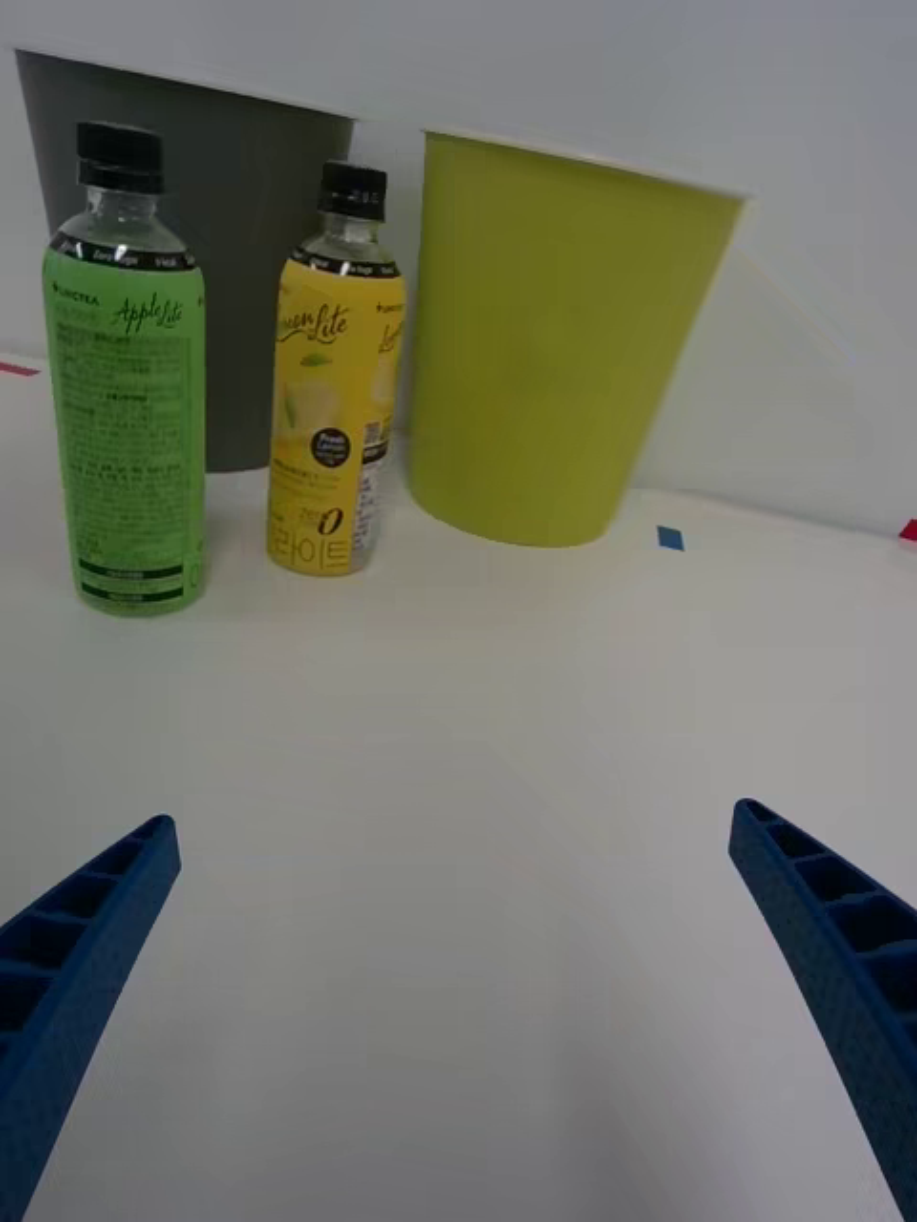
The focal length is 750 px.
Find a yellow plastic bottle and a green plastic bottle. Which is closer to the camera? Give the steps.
Yellow plastic bottle: pixel (339, 392), depth ≈ 37.4 cm
Green plastic bottle: pixel (125, 384), depth ≈ 30.7 cm
Compare the depths: 30.7 < 37.4
Closer: green plastic bottle
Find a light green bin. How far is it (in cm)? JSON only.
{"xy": [554, 335], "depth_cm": 43.1}
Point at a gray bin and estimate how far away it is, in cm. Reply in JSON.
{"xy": [237, 289], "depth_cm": 46.1}
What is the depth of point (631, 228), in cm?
39.4
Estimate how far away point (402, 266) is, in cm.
57.7
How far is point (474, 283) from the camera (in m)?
0.429
